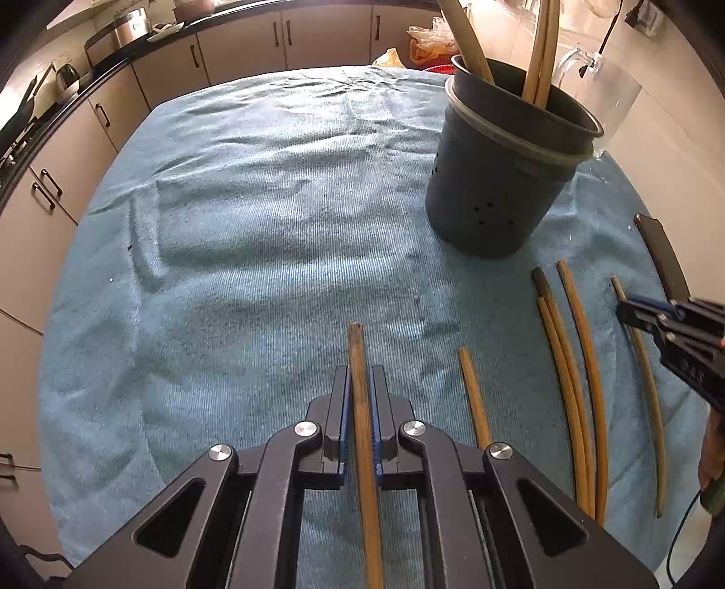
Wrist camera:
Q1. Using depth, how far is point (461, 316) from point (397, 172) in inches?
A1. 4.6

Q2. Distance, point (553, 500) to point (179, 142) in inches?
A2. 14.1

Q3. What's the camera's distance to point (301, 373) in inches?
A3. 5.1

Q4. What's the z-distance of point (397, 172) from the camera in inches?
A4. 7.4

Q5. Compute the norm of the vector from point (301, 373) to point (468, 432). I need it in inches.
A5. 3.5

